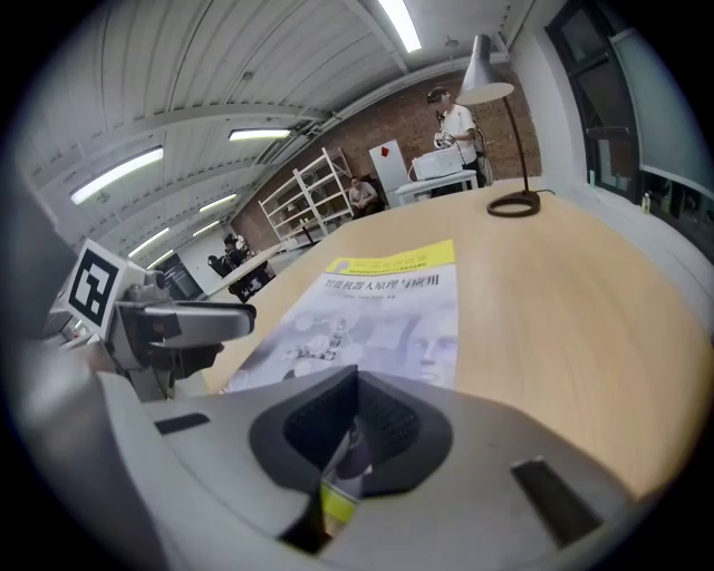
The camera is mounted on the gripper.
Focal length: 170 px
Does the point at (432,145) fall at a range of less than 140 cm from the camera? nope
